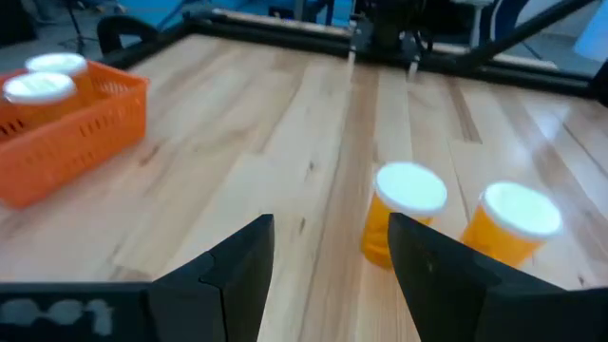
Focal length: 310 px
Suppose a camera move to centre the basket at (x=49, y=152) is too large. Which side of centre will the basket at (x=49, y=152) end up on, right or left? Right
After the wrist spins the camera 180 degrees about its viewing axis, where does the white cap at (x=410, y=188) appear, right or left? Left
